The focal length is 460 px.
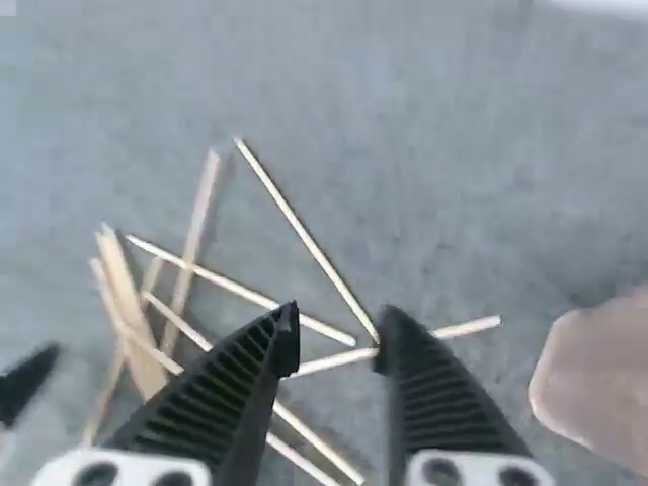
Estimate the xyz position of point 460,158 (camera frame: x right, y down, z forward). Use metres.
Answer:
(0.094, -0.053, 0.307)

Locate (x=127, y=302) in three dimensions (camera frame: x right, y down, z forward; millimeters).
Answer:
(-144, 48, 345)

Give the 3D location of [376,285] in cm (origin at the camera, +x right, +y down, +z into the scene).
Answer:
(3.7, 3.1, 30.1)

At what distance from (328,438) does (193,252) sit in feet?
0.528

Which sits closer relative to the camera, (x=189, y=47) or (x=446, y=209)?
(x=446, y=209)

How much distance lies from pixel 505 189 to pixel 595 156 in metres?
0.056

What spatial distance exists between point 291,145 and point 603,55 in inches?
8.57

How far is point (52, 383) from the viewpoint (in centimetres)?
34.5

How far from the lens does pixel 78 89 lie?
41.5 centimetres

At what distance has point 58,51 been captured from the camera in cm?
43.4

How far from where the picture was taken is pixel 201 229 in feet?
1.133

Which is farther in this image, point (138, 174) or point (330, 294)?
point (138, 174)

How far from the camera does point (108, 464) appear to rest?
73mm

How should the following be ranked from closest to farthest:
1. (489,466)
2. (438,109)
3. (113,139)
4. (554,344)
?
1. (489,466)
2. (554,344)
3. (438,109)
4. (113,139)

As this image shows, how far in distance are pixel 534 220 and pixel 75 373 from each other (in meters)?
0.337

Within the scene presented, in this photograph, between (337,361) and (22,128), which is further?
(22,128)

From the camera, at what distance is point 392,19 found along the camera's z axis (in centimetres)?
34.9

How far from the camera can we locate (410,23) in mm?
344

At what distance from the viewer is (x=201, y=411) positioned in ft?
0.295

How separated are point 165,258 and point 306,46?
19.8cm

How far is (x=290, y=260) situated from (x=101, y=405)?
17.1 cm

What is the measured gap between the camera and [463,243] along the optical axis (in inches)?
11.54

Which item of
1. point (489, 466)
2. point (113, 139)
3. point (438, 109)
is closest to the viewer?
point (489, 466)
